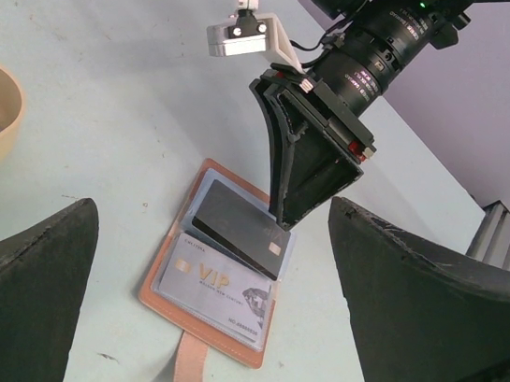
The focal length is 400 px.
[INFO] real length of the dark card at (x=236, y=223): 0.087 m
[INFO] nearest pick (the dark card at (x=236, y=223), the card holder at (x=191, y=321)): The card holder
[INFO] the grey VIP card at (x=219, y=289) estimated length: 0.088 m
